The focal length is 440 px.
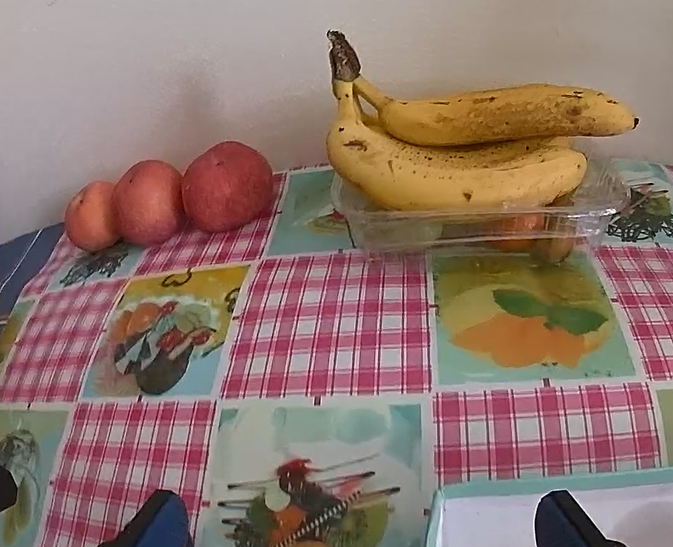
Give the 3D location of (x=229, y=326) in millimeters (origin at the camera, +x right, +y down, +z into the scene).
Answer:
(-72, 34, 289)

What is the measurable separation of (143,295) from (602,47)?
1.444 feet

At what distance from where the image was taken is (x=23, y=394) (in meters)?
0.295

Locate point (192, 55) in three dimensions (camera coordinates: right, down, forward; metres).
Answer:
(-0.133, -0.210, 0.364)

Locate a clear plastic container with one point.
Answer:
[476,215]

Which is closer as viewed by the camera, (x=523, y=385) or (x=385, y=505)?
(x=385, y=505)

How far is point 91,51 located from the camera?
35.7cm

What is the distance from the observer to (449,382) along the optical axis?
0.223m

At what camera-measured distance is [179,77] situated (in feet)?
1.243

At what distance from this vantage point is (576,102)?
246mm

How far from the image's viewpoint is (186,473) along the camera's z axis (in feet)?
0.721

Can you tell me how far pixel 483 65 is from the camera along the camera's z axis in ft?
1.113

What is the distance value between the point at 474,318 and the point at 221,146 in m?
0.249

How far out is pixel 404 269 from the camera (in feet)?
0.978

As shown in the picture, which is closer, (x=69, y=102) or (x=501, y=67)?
(x=501, y=67)

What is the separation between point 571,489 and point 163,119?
45.3 centimetres

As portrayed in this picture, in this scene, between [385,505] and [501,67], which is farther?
[501,67]

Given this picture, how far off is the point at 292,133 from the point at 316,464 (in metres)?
0.306
